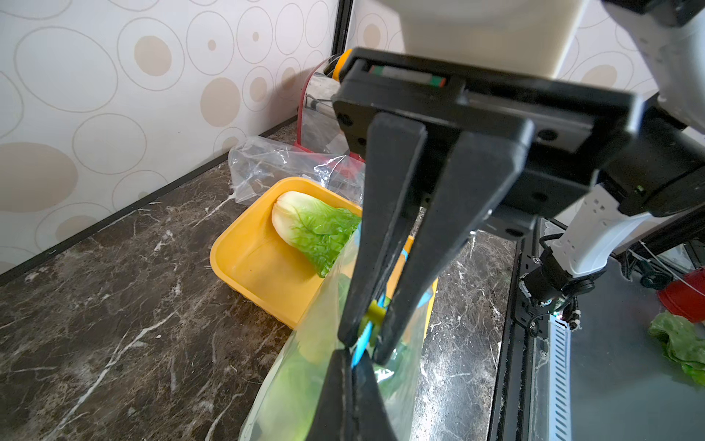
depth of the point at x=274, y=356
[cm]
=> 37.8 centimeters
Tell me the distance from the viewpoint to the point at x=564, y=40. [cm]
=> 6.6 centimeters
The point at x=212, y=207 — depth (cm)?
=> 51.1 centimeters
Let me know the depth of the point at x=89, y=193. [cm]
=> 43.2 centimeters
I need to know which is nearer the camera, the point at x=481, y=398 or the point at x=120, y=382.
=> the point at x=120, y=382
please estimate depth for the point at x=71, y=98
[cm]
=> 35.7 centimeters
For the log: distance between the point at x=274, y=356 and the point at x=120, y=382 (cm)?
=> 19.4 centimeters
